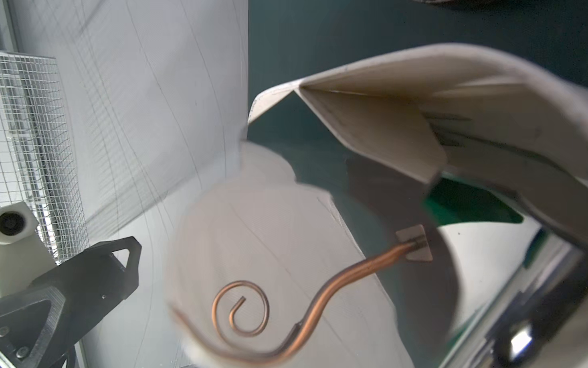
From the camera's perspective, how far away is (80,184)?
0.51m

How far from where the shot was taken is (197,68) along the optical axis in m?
0.52

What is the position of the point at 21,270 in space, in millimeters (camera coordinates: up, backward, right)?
(-71, -231, -242)

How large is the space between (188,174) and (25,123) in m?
0.27

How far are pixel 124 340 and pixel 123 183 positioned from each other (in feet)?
1.26

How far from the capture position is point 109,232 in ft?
1.82

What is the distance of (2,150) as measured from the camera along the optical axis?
0.43m

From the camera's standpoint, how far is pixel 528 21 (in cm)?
11.5

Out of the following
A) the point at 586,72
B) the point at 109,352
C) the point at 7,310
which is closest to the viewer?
the point at 586,72

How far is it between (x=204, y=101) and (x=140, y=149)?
0.507ft

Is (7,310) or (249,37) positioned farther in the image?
(249,37)

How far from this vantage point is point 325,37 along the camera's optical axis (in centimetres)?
26.5

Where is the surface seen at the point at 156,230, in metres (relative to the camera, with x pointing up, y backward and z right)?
(-0.095, -0.589, -0.306)

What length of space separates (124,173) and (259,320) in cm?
44.4

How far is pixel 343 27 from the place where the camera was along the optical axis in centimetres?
23.8

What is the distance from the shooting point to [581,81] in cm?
10.2

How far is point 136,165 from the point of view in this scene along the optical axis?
53.3cm

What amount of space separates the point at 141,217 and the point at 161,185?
8.1 centimetres

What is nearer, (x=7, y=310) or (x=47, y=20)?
(x=7, y=310)

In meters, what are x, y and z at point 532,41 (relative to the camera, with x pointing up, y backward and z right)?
(0.055, -0.114, 0.099)

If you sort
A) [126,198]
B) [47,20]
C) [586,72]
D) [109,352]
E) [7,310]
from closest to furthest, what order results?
[586,72] < [7,310] < [47,20] < [126,198] < [109,352]

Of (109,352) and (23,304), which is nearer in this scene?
(23,304)

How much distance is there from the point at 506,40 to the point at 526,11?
0.037 feet
